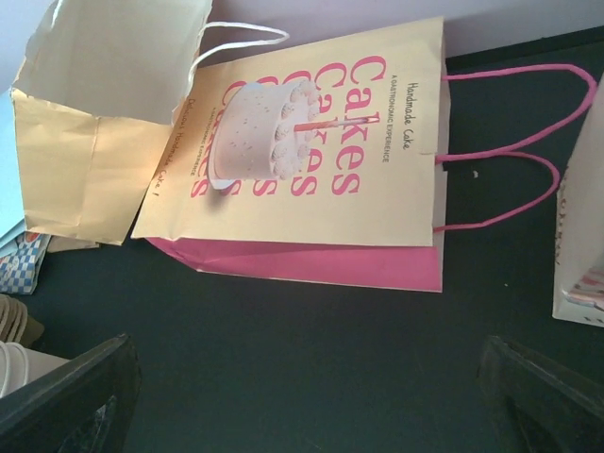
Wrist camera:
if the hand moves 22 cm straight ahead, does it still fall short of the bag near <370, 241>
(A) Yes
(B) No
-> (B) No
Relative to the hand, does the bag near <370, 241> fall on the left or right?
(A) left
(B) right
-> (B) right
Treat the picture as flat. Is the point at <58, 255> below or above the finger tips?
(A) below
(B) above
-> (B) above
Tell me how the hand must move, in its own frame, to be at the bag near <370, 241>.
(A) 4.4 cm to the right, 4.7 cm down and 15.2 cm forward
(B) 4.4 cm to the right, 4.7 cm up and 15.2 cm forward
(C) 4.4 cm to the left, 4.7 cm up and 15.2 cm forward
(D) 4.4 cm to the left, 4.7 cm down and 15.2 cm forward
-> (A) 4.4 cm to the right, 4.7 cm down and 15.2 cm forward
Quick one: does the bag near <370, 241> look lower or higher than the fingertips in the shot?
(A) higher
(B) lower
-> (A) higher
